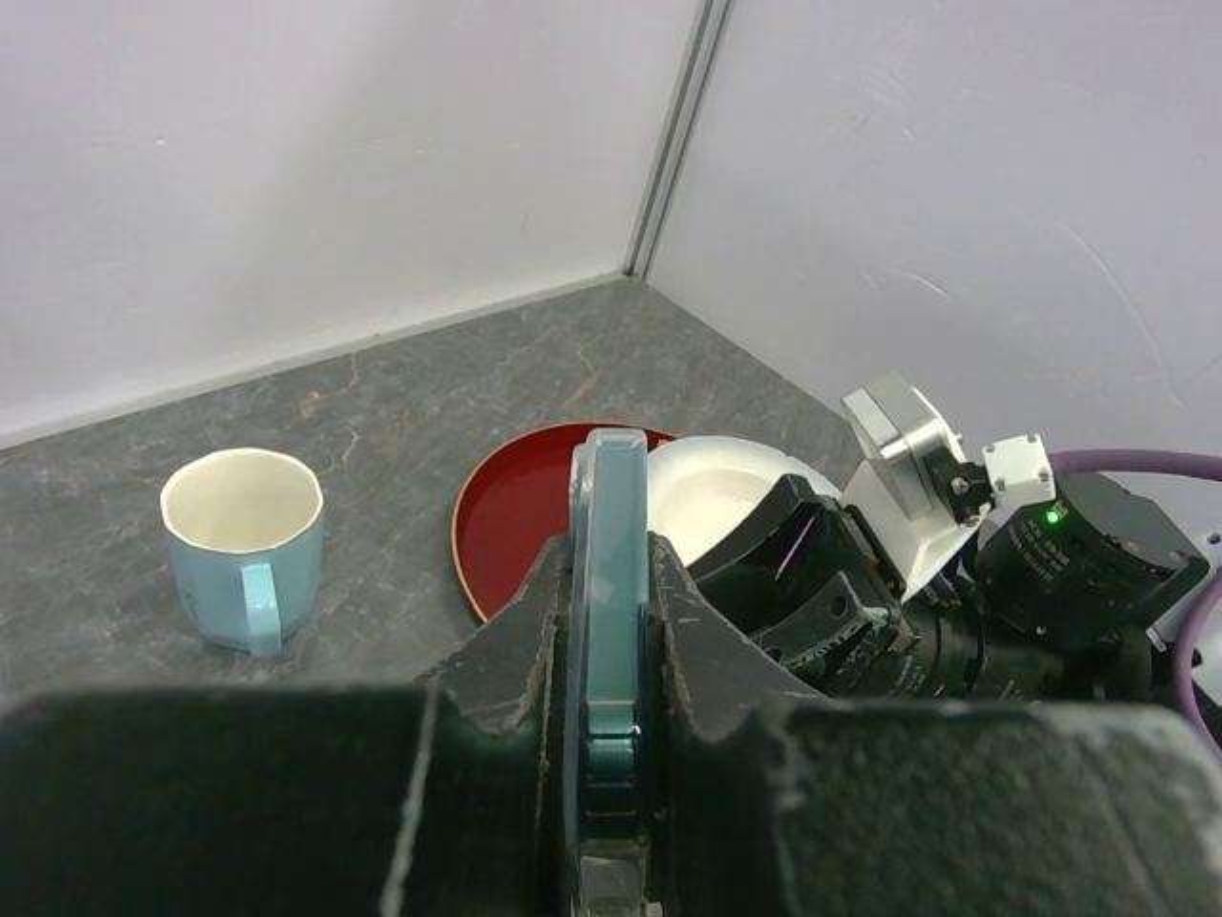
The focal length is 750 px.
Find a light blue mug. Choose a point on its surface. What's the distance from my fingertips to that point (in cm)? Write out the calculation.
Where the fingertips would meet: at (613, 554), depth: about 14.9 cm
Light blue mug: at (243, 507), depth: about 44.8 cm
Forward = object depth - fingertip depth = 44.8 - 14.9 = 29.9 cm
Right of the fingertips: about -22.6 cm
Down from the fingertips: about 0.9 cm
Distance = sqrt(forward^2 + right^2 + down^2) = sqrt(29.9^2 + (-22.6)^2 + 0.9^2) = 37.5 cm
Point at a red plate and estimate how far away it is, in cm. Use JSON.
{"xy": [510, 507], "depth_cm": 61.9}
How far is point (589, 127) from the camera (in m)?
0.831
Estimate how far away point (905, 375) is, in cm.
84.7
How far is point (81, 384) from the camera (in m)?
0.582
